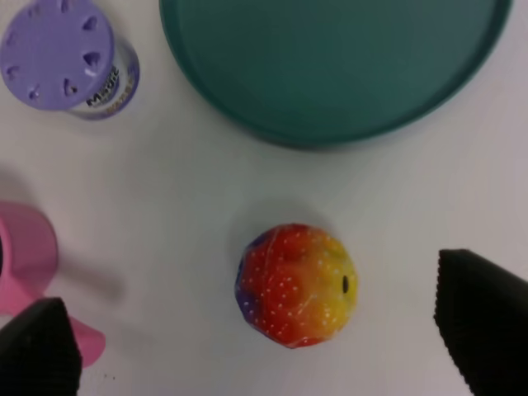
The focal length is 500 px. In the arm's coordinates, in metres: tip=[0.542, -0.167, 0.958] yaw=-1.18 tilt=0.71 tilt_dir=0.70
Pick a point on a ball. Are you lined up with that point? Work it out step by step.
Ball: at (297, 284)
Going straight down, the gripper lands at: (333, 332)
Error right in the image: about -0.016 m
Error up in the image: about 0.023 m
Image right, in the arm's axes = (cos(yaw), sin(yaw)) = (cos(-1.18), sin(-1.18)) = (0.381, -0.925)
Image up, in the arm's axes = (-sin(yaw), cos(yaw)) = (0.925, 0.381)
Move = error right * image right + error up * image up = -0.016 * (0.381, -0.925) + 0.023 * (0.925, 0.381) = (0.015, 0.024) m
New position = tip + move = (0.542, -0.167) + (0.015, 0.024) = (0.557, -0.143) m
Length of the move = sqrt(0.015^2 + 0.024^2) = 0.028 m
Lined up (within 0.02 m)? 0.028 >= 0.02, so no
